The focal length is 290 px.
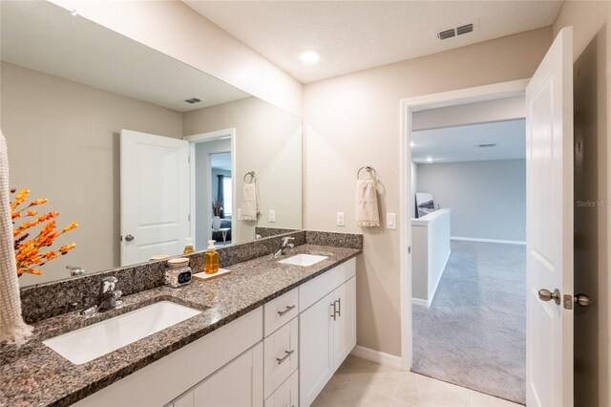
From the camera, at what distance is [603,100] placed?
1.13 m

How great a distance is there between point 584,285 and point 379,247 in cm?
121

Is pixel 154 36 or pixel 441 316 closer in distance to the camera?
pixel 154 36

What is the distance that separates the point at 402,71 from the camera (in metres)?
2.22

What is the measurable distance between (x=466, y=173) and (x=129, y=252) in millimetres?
9184

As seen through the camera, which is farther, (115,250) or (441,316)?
(441,316)

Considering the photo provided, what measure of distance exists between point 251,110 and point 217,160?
18.7 inches

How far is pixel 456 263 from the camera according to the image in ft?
18.6

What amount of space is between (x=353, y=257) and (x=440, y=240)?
9.83ft

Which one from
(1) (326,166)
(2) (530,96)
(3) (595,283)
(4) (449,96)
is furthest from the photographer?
(1) (326,166)

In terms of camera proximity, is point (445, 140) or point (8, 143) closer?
point (8, 143)

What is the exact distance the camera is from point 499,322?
3.02 m

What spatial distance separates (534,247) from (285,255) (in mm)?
1552

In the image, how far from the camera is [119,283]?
1.30 meters

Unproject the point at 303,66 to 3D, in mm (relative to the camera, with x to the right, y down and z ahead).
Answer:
(-19, -1070, 2299)

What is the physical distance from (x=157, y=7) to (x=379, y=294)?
7.61ft

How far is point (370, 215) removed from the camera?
226cm

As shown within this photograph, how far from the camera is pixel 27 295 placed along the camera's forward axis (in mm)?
1031

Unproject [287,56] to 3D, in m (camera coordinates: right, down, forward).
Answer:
(-0.13, -1.07, 2.15)

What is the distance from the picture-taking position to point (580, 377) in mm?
1352

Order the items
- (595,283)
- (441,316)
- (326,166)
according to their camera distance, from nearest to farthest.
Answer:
(595,283) < (326,166) < (441,316)

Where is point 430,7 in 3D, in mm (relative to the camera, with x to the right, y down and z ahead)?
(682, -1074, 1610)

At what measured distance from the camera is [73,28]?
1192 millimetres
